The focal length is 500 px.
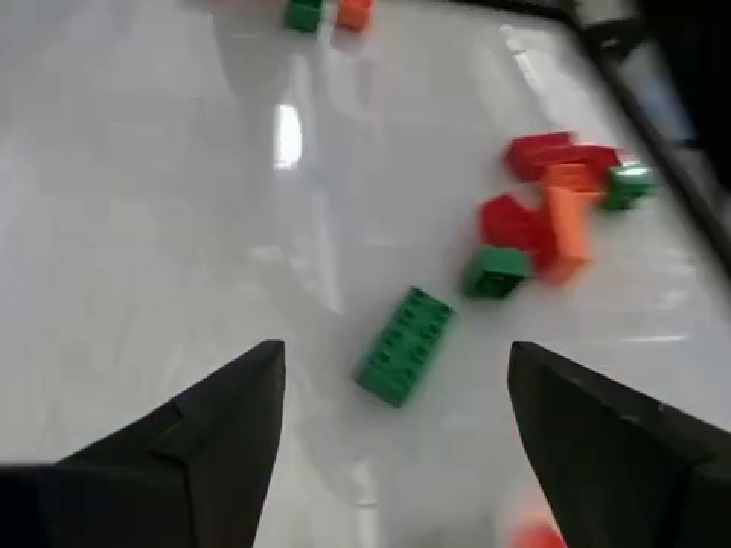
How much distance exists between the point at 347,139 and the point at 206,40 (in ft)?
0.512

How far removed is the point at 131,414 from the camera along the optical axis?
0.766 ft

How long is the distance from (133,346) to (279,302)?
0.081 meters

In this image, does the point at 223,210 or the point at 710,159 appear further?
the point at 223,210

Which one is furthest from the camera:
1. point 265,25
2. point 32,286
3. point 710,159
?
point 265,25

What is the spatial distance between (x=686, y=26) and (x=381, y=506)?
22.3cm

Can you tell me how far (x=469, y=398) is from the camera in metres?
0.283

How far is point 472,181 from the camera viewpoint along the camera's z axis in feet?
1.284

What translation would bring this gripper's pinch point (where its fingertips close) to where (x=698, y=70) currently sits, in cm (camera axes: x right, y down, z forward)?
(8.9, -7.8, 3.5)

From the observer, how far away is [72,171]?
0.305m

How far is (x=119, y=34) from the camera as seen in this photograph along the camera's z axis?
0.392 m

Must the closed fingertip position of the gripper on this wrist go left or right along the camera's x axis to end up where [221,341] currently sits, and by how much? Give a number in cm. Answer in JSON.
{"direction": "left", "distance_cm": 8.6}

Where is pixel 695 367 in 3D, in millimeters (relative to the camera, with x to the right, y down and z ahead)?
(223, 63, 338)

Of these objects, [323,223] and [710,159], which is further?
[323,223]

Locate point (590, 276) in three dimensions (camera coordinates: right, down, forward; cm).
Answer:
(16.3, 0.2, 36.3)

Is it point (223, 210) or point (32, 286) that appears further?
point (223, 210)

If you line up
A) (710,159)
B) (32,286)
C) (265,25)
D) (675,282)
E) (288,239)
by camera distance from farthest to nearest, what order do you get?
(265,25) → (675,282) → (288,239) → (32,286) → (710,159)

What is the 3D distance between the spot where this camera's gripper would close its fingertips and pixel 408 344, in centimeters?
16.3

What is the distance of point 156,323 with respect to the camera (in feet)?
0.860

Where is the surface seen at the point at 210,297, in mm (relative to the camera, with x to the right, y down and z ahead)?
(-88, 13, 279)

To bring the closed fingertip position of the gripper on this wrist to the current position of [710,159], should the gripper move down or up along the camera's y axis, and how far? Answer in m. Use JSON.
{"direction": "up", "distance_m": 0.053}

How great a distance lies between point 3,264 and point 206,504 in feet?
0.871

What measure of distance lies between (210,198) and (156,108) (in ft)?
0.310

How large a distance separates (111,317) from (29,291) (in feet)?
0.147

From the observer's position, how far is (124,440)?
62 mm

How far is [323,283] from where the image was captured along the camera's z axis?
0.303 meters

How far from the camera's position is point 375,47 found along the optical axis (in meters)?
0.469
